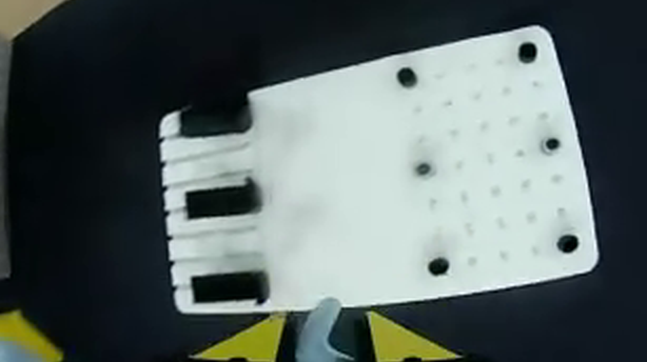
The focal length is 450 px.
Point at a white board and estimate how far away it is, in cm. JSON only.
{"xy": [382, 177], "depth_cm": 28.1}
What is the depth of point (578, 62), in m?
0.256
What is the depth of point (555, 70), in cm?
25.6
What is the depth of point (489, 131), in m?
0.265
